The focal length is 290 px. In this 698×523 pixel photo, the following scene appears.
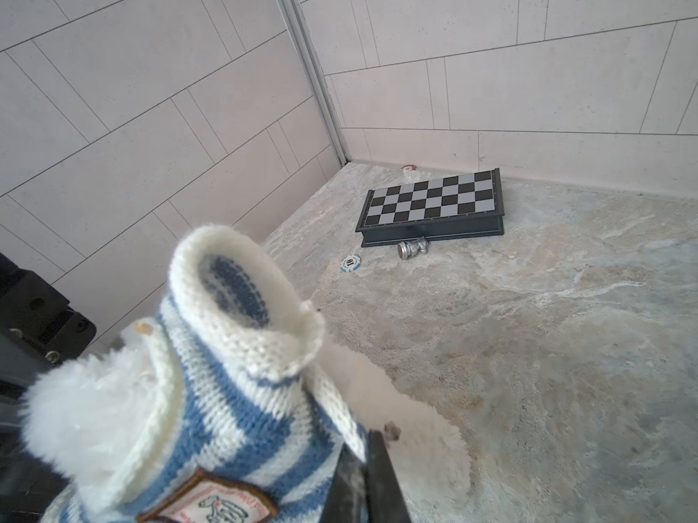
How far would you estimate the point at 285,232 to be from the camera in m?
0.700

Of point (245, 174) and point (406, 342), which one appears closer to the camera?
point (406, 342)

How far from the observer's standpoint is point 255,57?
0.677 meters

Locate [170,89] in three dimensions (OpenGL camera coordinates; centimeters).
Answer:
(-33.8, 30.3, -59.3)

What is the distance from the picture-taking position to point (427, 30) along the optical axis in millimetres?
530

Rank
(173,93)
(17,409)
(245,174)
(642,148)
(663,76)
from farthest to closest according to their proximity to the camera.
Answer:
(245,174) > (173,93) > (642,148) > (663,76) > (17,409)

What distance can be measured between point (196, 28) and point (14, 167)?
0.376 m

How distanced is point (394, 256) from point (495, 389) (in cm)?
26.2

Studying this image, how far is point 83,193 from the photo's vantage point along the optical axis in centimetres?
54.1

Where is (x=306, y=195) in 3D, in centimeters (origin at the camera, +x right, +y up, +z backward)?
(-11.9, 16.8, -84.8)

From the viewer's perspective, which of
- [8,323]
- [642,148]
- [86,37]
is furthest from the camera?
[86,37]

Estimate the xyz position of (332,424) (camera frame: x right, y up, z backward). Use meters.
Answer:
(-0.005, -0.044, -0.083)

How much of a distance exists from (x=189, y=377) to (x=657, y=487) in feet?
1.207

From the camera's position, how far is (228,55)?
64.3 cm

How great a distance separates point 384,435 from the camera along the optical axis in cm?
12.2

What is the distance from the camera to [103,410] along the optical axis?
0.298ft

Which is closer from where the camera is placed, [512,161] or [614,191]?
[614,191]

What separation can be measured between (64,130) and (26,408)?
58.0cm

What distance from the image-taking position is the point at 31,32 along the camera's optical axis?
472 millimetres

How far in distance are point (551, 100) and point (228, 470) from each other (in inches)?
23.39

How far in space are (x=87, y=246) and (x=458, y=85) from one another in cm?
73.2

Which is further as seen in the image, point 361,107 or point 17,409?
point 361,107

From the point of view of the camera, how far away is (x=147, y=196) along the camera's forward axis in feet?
1.983
